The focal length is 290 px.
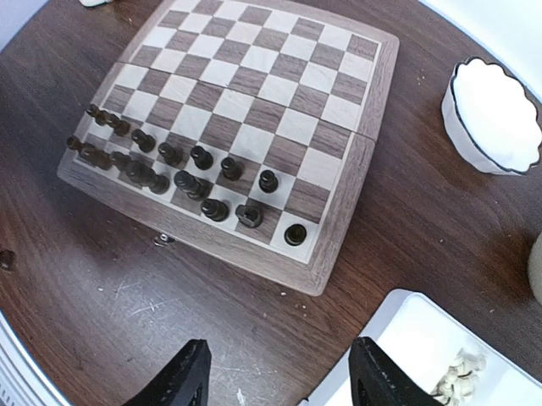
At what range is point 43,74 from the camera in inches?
11.67

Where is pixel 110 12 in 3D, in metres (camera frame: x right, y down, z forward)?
(-0.245, -0.281, 0.315)

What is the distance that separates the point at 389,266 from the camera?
0.808 ft

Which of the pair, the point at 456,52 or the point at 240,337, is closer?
the point at 240,337

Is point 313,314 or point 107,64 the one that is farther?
point 107,64

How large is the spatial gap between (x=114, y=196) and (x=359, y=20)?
344mm

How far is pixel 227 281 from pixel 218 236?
46 mm

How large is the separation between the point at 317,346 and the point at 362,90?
0.24m

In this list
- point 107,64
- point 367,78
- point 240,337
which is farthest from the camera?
point 107,64

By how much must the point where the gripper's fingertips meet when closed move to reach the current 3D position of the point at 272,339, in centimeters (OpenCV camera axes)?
(-0.4, 6.8, 14.3)

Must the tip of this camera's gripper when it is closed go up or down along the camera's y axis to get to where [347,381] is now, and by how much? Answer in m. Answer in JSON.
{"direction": "down", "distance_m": 0.086}

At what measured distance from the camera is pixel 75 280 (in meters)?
0.24

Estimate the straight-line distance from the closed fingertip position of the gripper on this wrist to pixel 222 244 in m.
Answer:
0.14

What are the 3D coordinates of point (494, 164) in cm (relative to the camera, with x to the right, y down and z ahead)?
(21.2, -3.5, 22.1)

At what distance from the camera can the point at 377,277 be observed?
0.24m

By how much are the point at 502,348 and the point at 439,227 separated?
0.17 m

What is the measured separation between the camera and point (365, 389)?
76 mm

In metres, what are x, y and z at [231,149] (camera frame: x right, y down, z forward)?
(-0.037, -0.044, 0.241)

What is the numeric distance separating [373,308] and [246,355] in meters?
0.12

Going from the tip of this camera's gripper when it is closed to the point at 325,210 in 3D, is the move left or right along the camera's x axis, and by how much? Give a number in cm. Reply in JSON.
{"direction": "right", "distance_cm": 3.9}

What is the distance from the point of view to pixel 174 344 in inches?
9.19

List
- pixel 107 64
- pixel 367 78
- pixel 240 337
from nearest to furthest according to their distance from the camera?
pixel 240 337, pixel 367 78, pixel 107 64

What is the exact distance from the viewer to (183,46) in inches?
10.44

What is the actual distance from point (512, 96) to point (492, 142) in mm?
70

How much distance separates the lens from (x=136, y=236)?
253mm

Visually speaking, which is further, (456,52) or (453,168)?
(456,52)

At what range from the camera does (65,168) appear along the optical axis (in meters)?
0.24
